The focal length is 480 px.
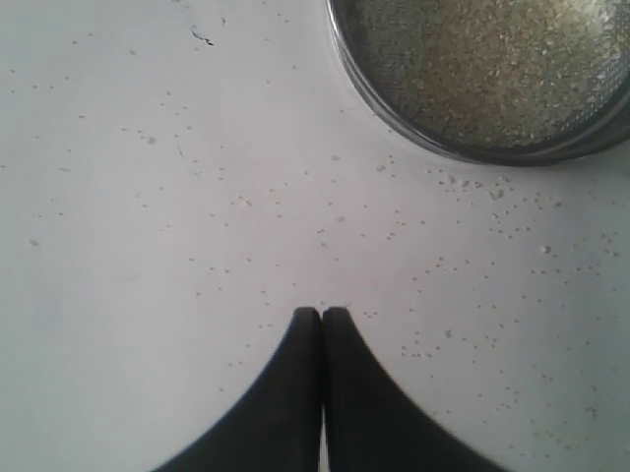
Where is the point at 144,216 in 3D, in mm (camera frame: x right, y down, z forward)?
(-100, 2, 287)

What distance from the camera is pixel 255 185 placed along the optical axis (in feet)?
0.95

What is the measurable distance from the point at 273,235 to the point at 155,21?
14.5 centimetres

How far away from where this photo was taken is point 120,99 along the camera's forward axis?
288mm

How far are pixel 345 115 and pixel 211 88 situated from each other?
81 mm

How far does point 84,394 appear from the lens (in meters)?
0.28

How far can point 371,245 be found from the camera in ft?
0.95

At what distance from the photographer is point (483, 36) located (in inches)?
11.17

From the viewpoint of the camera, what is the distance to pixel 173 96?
28.9cm

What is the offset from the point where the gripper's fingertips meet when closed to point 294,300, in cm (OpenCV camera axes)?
(-1.3, 2.0, 16.9)

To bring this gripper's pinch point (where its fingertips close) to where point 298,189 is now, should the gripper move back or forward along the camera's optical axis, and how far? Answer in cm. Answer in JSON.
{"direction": "forward", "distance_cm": 17.0}

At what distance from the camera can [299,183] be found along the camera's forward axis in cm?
29.0

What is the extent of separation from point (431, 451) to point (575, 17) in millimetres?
299

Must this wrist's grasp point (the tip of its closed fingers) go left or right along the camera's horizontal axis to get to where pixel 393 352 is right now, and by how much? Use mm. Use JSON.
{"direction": "right", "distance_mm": 46}

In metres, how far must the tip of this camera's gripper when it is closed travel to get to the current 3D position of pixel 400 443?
0.06

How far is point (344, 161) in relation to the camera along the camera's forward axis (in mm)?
290

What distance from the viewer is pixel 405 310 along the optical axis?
29.0 cm

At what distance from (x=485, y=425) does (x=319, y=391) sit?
245mm

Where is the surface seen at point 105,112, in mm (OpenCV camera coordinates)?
(-123, -60, 288)

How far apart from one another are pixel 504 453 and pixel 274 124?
239mm

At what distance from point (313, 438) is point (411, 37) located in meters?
0.26

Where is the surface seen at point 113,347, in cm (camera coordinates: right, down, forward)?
(-11.7, 7.8, 28.6)
